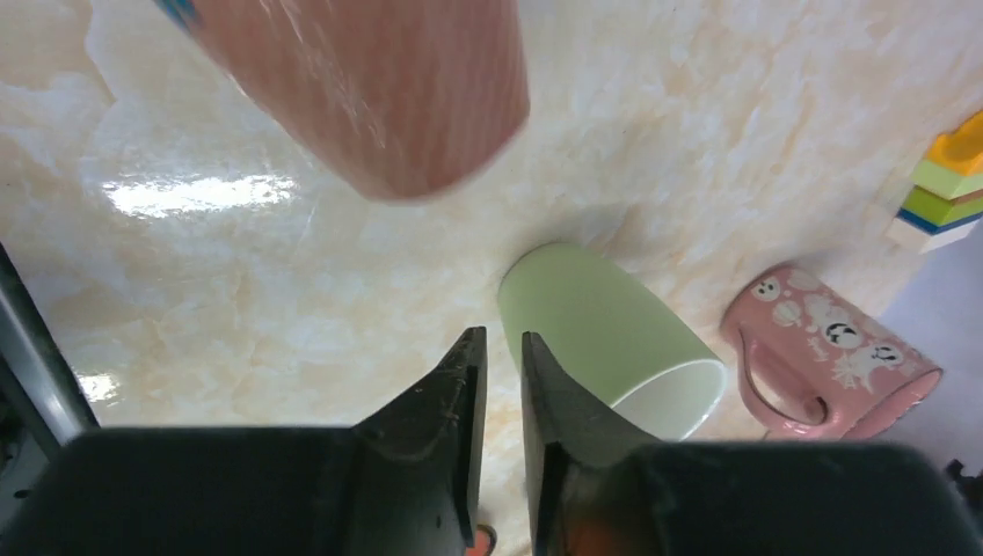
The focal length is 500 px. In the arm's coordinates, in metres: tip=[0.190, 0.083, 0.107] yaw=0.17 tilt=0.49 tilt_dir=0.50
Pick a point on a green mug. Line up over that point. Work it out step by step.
Green mug: pixel (626, 348)
Spot straight below the gripper: (400, 191)
Offset right in the image ≈ 0.061 m
Offset up in the image ≈ -0.041 m
Image right, in the arm's axes = (cos(yaw), sin(yaw)) = (cos(0.17), sin(0.17)) = (0.986, 0.169)
Image up, in the arm's axes = (-sin(yaw), cos(yaw)) = (-0.169, 0.986)
Move = offset right · image right + offset up · image up = 0.061 · (0.986, 0.169) + (-0.041) · (-0.169, 0.986) = (0.067, -0.030) m
New position = tip + move = (0.190, 0.083) + (0.067, -0.030) = (0.257, 0.053) m
Length of the move = √(0.067² + (-0.030)²) = 0.073 m
Already lined up (within 0.02 m)? 0.073 ≥ 0.02, so no
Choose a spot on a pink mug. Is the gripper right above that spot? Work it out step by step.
Pink mug: pixel (837, 367)
Spot straight below the gripper: (400, 191)
Offset right in the image ≈ 0.250 m
Offset up in the image ≈ -0.149 m
Image right, in the arm's axes = (cos(yaw), sin(yaw)) = (cos(0.17), sin(0.17)) = (0.986, 0.169)
Image up, in the arm's axes = (-sin(yaw), cos(yaw)) = (-0.169, 0.986)
Move = offset right · image right + offset up · image up = 0.250 · (0.986, 0.169) + (-0.149) · (-0.169, 0.986) = (0.272, -0.105) m
New position = tip + move = (0.190, 0.083) + (0.272, -0.105) = (0.462, -0.022) m
Length of the move = √(0.272² + (-0.105)²) = 0.292 m
Lined up (within 0.02 m)? 0.292 ≥ 0.02, so no
